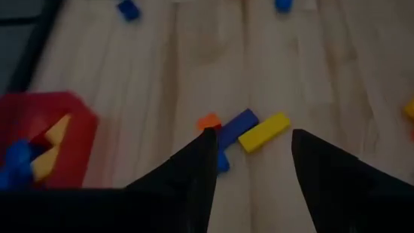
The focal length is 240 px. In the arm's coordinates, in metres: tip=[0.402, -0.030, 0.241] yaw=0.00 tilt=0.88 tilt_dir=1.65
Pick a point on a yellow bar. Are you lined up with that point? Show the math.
Yellow bar: at (264, 133)
Where the gripper would land, going straight down: (262, 206)
Error right in the image ≈ 0.008 m
Error up in the image ≈ 0.092 m
Image right, in the arm's axes = (cos(yaw), sin(yaw)) = (cos(0.00), sin(0.00)) = (1.000, 0.000)
Image up, in the arm's axes = (-sin(yaw), cos(yaw)) = (0.000, 1.000)
Move = error right × image right + error up × image up = 0.008 × (1.000, 0.000) + 0.092 × (0.000, 1.000) = (0.008, 0.092) m
Target = tip + move = (0.402, -0.030) + (0.008, 0.092) = (0.410, 0.062) m
Length of the move = √(0.008² + 0.092²) = 0.092 m
Lined up (within 0.02 m)? 0.092 ≥ 0.02, so no
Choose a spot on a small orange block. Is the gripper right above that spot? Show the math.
Small orange block: at (208, 121)
Where the gripper would land, going straight down: (262, 206)
Error right in the image ≈ -0.068 m
Error up in the image ≈ 0.105 m
Image right, in the arm's axes = (cos(yaw), sin(yaw)) = (cos(0.00), sin(0.00)) = (1.000, 0.000)
Image up, in the arm's axes = (-sin(yaw), cos(yaw)) = (0.000, 1.000)
Move = error right × image right + error up × image up = -0.068 × (1.000, 0.000) + 0.105 × (0.000, 1.000) = (-0.068, 0.105) m
Target = tip + move = (0.402, -0.030) + (-0.068, 0.105) = (0.334, 0.075) m
Length of the move = √((-0.068)² + 0.105²) = 0.125 m
Lined up (within 0.02 m)? 0.125 ≥ 0.02, so no
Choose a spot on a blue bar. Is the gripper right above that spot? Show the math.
Blue bar: at (239, 127)
Where the gripper would land, going straight down: (262, 206)
Error right in the image ≈ -0.028 m
Error up in the image ≈ 0.103 m
Image right, in the arm's axes = (cos(yaw), sin(yaw)) = (cos(0.00), sin(0.00)) = (1.000, 0.000)
Image up, in the arm's axes = (-sin(yaw), cos(yaw)) = (0.000, 1.000)
Move = error right × image right + error up × image up = -0.028 × (1.000, 0.000) + 0.103 × (0.000, 1.000) = (-0.028, 0.103) m
Target = tip + move = (0.402, -0.030) + (-0.028, 0.103) = (0.374, 0.073) m
Length of the move = √((-0.028)² + 0.103²) = 0.107 m
Lined up (within 0.02 m)? 0.107 ≥ 0.02, so no
